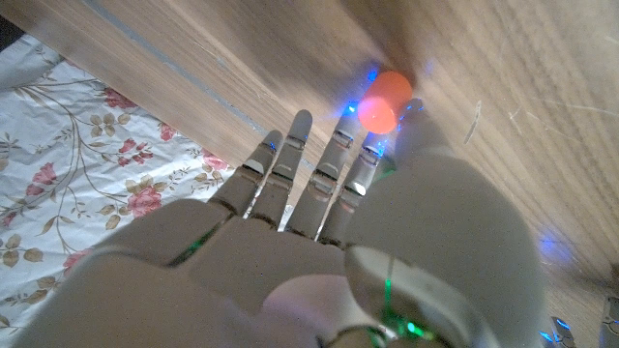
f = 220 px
- i wonder if the orange cap is wider than 8.7 millimetres
(yes/no)
- yes
